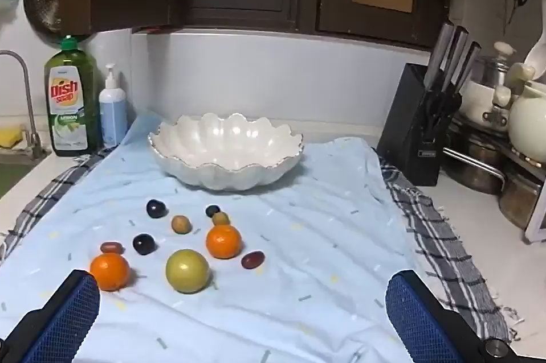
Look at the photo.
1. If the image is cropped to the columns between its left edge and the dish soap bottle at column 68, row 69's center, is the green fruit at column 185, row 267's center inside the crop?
no
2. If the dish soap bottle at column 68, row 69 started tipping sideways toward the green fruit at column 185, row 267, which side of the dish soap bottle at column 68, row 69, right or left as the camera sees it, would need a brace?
right
